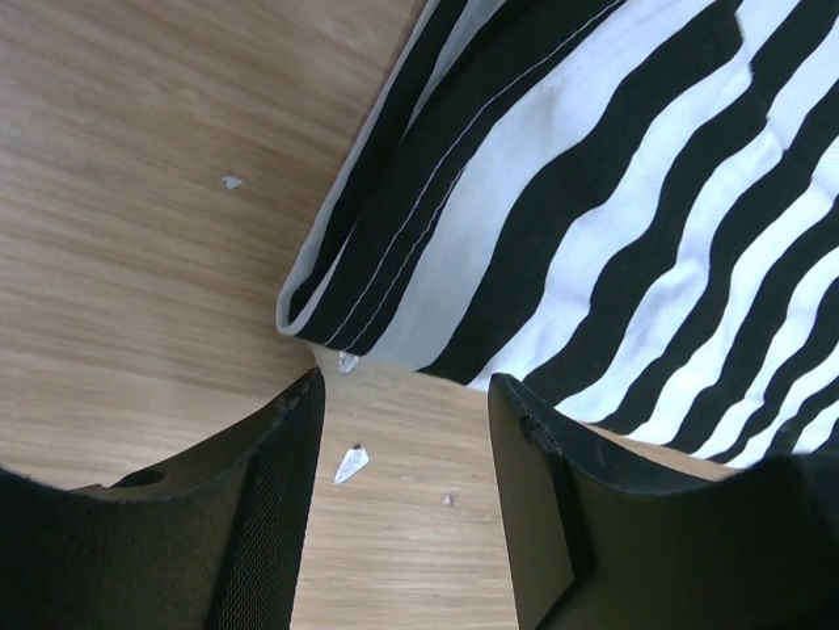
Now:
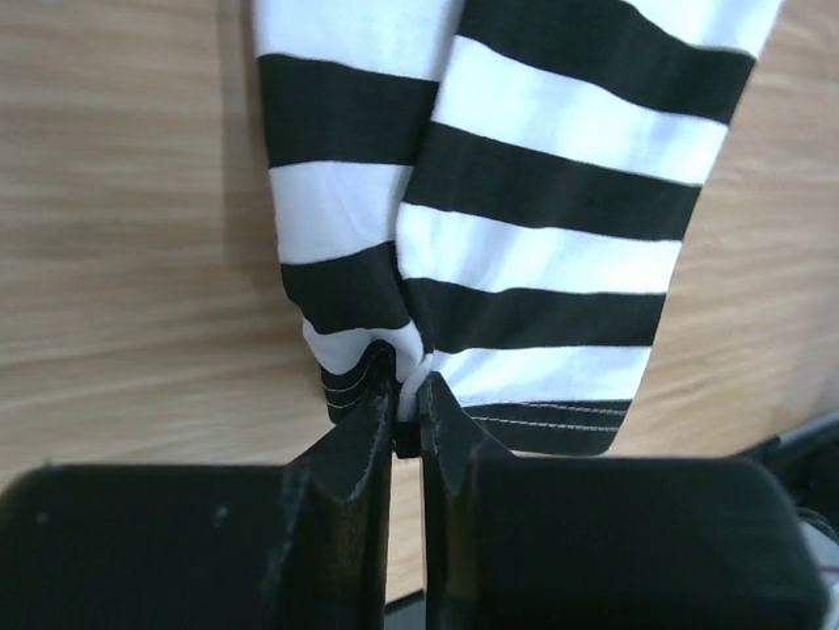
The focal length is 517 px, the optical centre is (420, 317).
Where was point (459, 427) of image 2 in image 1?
on the gripper
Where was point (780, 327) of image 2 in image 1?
out of view
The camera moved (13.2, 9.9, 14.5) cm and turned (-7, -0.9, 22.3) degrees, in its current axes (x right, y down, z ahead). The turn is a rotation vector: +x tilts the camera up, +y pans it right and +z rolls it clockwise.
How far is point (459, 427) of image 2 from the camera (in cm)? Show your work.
Same point in image 1: it moves with the camera, so can't triangulate
Depth by eye: about 9.9 cm
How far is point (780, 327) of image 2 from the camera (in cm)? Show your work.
Same point in image 1: out of view, so can't triangulate
Depth by eye: about 26.8 cm
